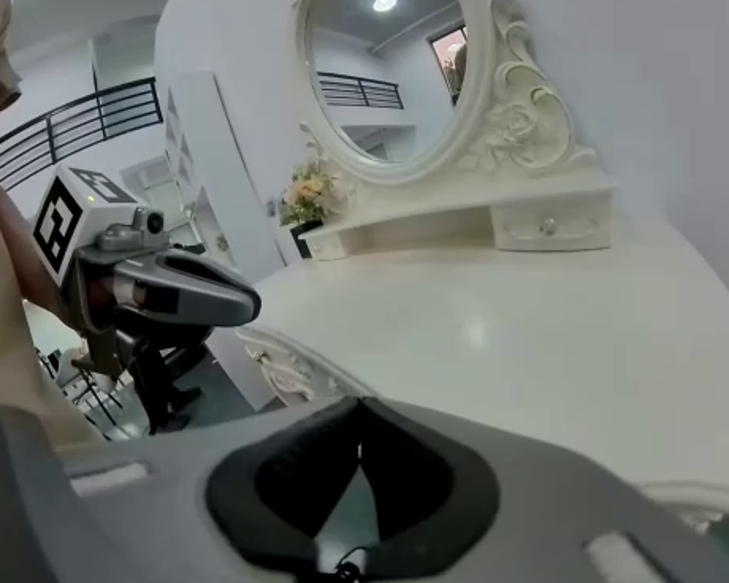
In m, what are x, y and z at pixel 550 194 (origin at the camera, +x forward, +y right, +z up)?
(0.256, 0.246, 0.125)

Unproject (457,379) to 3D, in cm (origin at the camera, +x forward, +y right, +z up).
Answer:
(18.3, 7.5, -7.2)

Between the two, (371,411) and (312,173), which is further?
(312,173)

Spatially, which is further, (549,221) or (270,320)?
(270,320)

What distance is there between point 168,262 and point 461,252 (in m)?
0.43

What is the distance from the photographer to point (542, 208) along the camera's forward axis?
0.27 metres

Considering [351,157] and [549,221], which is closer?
[549,221]

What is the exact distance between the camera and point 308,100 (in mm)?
587

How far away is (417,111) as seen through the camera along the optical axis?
452 mm

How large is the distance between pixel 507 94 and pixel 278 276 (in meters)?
0.76

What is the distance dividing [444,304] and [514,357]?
4.66 inches

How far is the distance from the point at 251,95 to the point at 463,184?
1.02 meters

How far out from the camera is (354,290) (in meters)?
0.43

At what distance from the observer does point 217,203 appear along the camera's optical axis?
1093mm

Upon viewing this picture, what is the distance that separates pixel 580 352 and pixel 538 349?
3.5 cm

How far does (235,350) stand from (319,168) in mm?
1057

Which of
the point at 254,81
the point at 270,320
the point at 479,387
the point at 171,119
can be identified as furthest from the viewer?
the point at 171,119

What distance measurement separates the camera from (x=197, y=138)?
966 millimetres

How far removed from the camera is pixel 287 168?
88.3cm

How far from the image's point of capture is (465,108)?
35.7 cm

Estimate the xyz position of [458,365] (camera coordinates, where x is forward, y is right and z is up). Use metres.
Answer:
(0.196, 0.081, -0.064)

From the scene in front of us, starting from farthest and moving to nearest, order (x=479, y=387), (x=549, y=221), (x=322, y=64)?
(x=322, y=64) > (x=549, y=221) > (x=479, y=387)

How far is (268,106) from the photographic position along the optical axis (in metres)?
0.77
